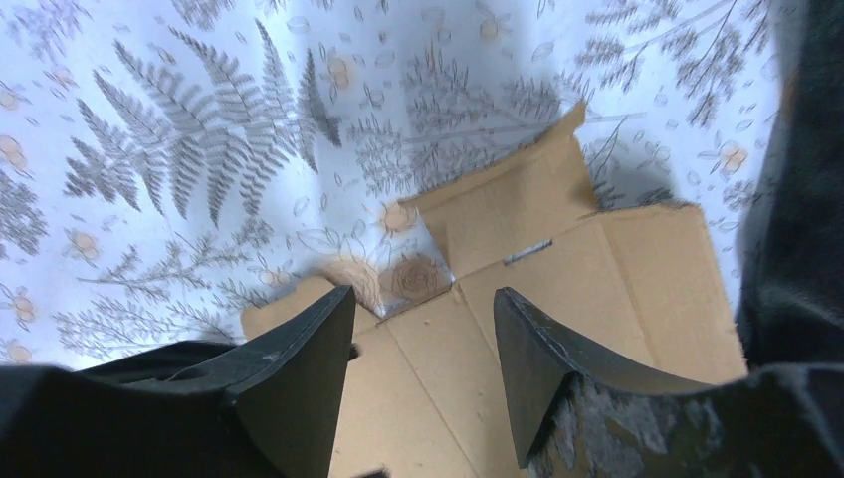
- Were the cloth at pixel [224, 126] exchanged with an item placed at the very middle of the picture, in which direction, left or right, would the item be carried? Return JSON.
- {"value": "left"}
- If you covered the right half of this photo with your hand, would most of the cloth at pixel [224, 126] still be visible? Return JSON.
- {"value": "yes"}
